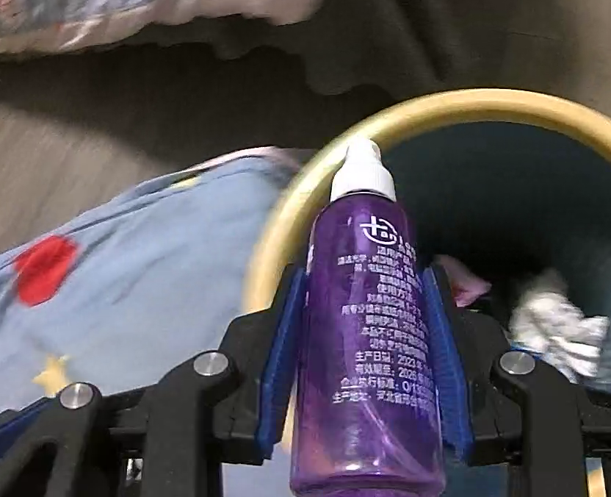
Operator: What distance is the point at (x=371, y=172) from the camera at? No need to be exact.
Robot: 15 centimetres.
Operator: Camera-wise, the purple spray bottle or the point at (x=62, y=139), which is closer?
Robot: The purple spray bottle.
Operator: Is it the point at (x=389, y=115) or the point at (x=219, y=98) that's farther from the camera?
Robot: The point at (x=219, y=98).
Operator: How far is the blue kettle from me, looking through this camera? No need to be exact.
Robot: Not in frame.
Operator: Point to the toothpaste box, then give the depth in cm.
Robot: No toothpaste box in view.
